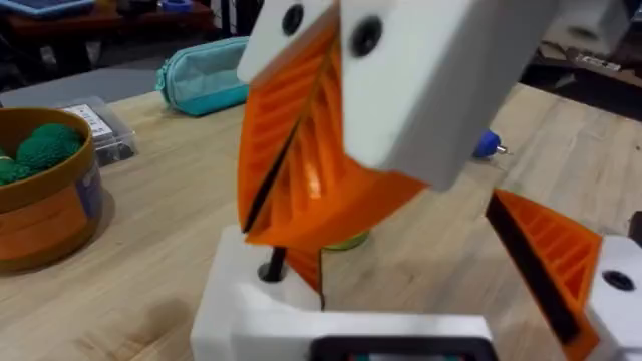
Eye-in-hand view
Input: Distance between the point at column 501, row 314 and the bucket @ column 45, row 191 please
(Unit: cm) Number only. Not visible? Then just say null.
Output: 40.7
